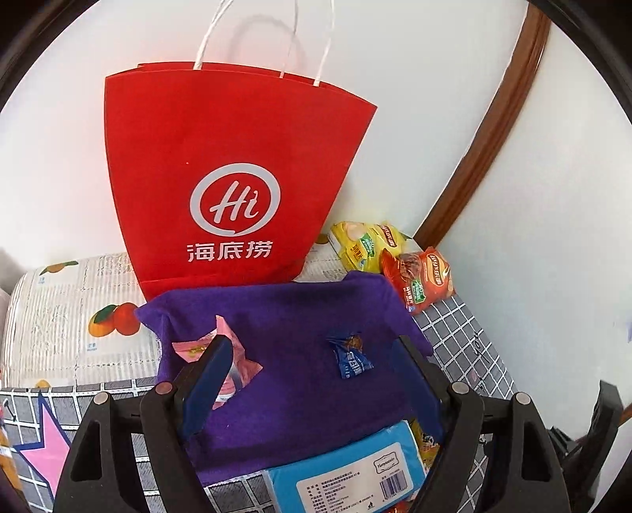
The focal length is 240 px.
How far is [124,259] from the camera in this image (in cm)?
28.9

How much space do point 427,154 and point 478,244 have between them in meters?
0.297

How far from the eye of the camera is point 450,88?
307 millimetres

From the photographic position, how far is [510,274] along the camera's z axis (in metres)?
0.476

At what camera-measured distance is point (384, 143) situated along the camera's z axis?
37.4 cm

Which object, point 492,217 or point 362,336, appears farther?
point 492,217

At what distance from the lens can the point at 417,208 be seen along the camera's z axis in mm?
588

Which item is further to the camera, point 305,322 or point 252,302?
point 305,322

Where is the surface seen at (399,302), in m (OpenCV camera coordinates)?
(0.139, 0.044, 0.363)

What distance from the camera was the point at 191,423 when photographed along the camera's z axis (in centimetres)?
6.2

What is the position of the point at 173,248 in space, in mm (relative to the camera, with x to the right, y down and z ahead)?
(-140, -26, 217)

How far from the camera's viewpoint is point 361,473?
16.4cm

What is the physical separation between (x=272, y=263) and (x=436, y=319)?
33.0cm

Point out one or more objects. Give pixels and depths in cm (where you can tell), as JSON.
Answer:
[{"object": "blue tissue pack", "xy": [348, 474], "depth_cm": 16.2}, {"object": "purple cloth", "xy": [284, 355], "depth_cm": 28.4}, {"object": "small blue packet", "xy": [350, 353], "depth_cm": 29.5}, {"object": "pink snack packet", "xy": [237, 351]}, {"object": "red paper bag", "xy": [221, 178], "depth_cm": 17.8}]

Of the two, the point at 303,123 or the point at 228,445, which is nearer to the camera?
the point at 303,123

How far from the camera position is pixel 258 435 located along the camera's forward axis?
211 mm

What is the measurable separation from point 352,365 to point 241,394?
0.458 feet

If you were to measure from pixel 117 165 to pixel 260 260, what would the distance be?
193 mm
